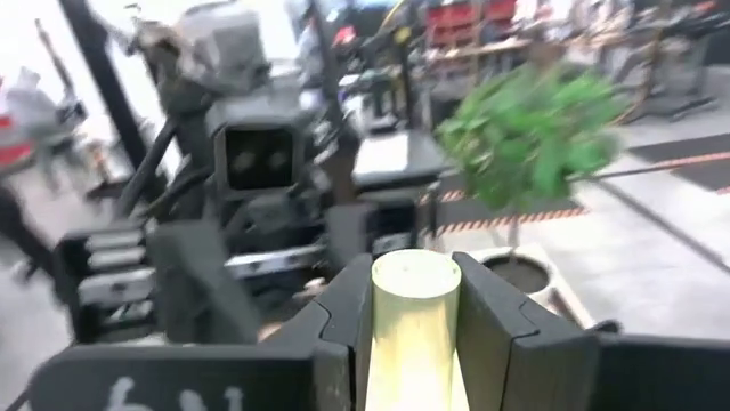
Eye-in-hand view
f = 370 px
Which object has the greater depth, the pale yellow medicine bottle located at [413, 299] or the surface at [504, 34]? The surface at [504, 34].
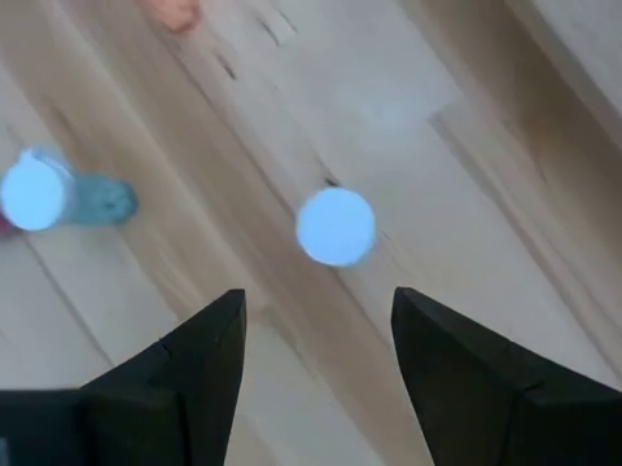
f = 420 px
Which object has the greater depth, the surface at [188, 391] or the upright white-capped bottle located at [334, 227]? The upright white-capped bottle located at [334, 227].
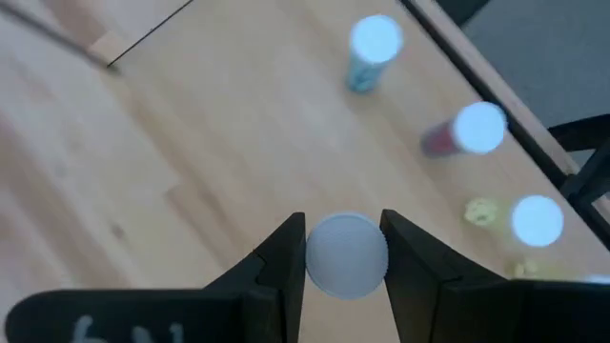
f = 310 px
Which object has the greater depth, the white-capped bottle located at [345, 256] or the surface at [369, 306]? The surface at [369, 306].
